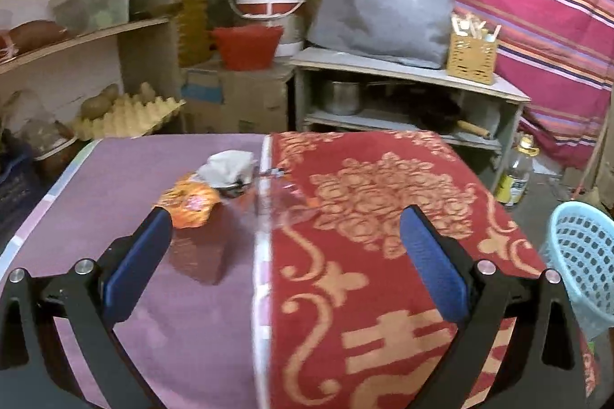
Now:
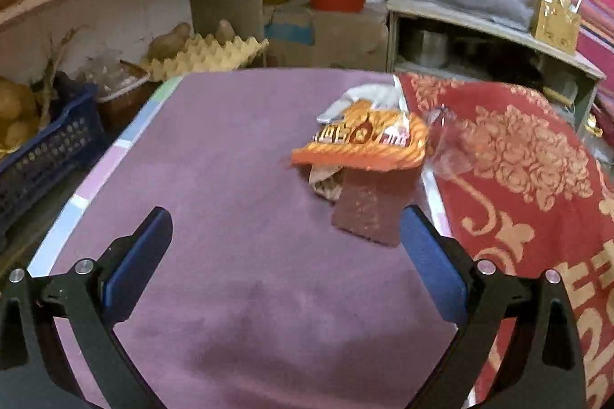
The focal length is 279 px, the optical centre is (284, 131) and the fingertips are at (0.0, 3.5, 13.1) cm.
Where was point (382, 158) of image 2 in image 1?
[181, 219]
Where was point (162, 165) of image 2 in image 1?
[77, 215]
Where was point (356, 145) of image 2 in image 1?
[172, 208]
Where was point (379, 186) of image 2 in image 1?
[192, 239]
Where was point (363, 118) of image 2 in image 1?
[182, 188]
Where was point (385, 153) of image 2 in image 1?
[184, 215]
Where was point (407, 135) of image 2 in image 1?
[201, 202]
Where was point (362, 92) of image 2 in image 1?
[216, 159]
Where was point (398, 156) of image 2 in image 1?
[191, 218]
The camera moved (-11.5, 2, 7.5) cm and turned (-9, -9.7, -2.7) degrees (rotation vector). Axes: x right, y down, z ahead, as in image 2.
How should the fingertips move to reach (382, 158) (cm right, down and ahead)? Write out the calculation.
Match in image 1: (181, 219)
Lens distortion: too large to triangulate
Depth by eye ≈ 17.0 cm
Right of the camera ≈ 6.2 cm
Down from the camera ≈ 1.7 cm
From the fingertips = (right, down, depth) - fingertips = (6.2, 1.7, 17.0) - (0.0, 3.5, 13.1) = (6.2, -1.8, 3.9) cm
If I closed now, would that point be between the fingertips? no
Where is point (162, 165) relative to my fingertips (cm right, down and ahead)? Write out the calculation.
Match in image 1: (77, 215)
Lens distortion: too large to triangulate
Depth by eye ≈ 27.8 cm
Right of the camera ≈ -13.0 cm
Down from the camera ≈ 3.6 cm
From the fingertips = (right, down, depth) - fingertips = (-13.0, 3.6, 27.8) - (0.0, 3.5, 13.1) = (-13.0, 0.1, 14.7) cm
If I closed now, would that point be between the fingertips? no
